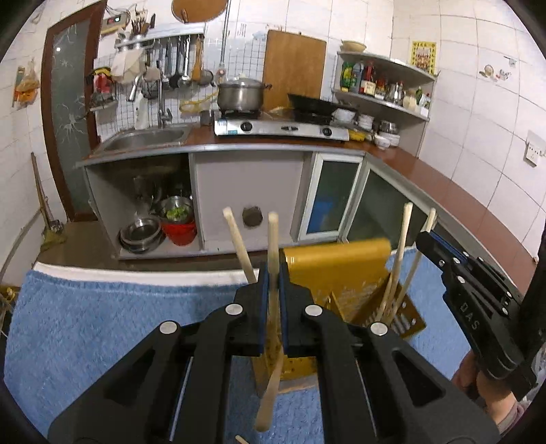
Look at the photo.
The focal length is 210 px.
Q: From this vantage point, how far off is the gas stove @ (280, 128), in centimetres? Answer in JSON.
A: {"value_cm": 94.2}
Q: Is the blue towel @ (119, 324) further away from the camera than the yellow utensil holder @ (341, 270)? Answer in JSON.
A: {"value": true}
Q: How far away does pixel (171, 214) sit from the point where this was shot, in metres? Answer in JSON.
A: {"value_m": 1.110}
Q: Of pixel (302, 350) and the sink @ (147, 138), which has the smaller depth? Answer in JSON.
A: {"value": "pixel (302, 350)"}
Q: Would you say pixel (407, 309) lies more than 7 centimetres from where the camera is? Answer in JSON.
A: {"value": true}
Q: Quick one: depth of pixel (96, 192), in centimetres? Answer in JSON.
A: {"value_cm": 80.7}
